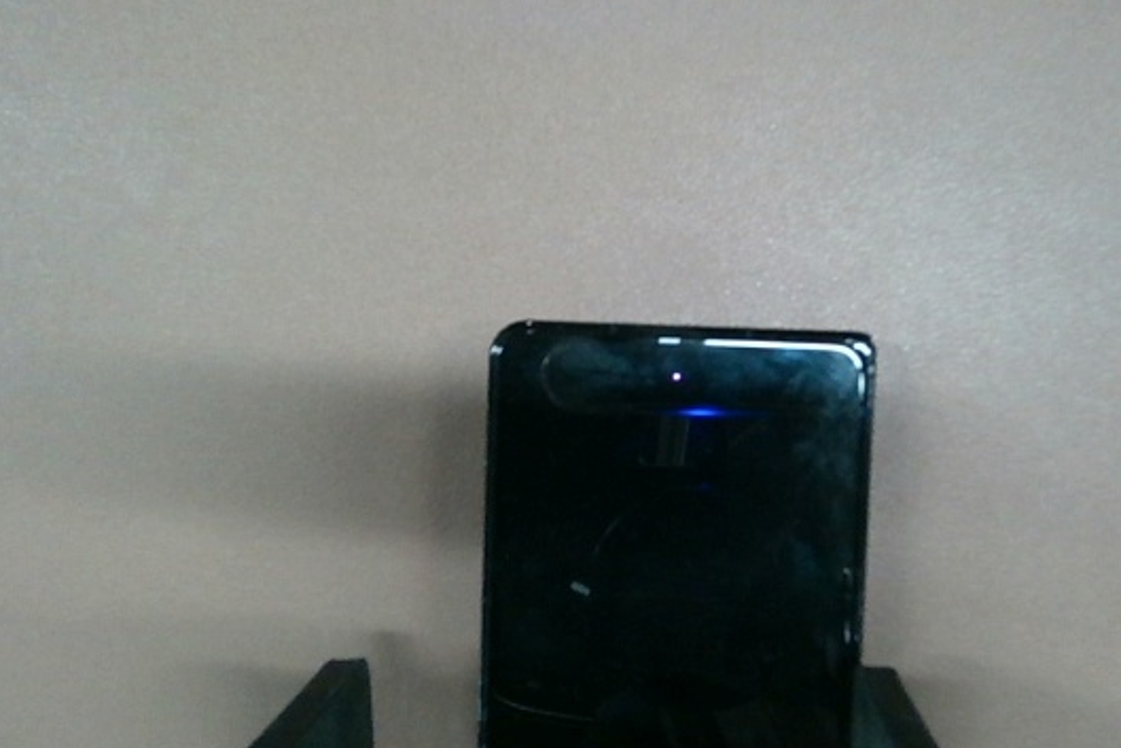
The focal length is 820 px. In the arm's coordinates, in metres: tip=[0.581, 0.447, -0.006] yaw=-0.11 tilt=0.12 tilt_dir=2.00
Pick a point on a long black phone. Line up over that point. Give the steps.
Long black phone: at (672, 604)
Where the gripper would land: (618, 683)
Error right in the picture: about 0.013 m
Error up in the picture: about 0.023 m
Picture right, in the arm's axes = (cos(yaw), sin(yaw)) = (cos(-0.11), sin(-0.11)) = (0.994, -0.110)
Picture up, in the arm's axes = (-sin(yaw), cos(yaw)) = (0.110, 0.994)
Move = error right * picture right + error up * picture up = 0.013 * (0.994, -0.110) + 0.023 * (0.110, 0.994) = (0.015, 0.021) m
Target = tip + move = (0.581, 0.447) + (0.015, 0.021) = (0.596, 0.468) m
Distance to move = sqrt(0.015^2 + 0.021^2) = 0.026 m
Lined up before the move (within 0.02 m)? 0.026 >= 0.02, so no
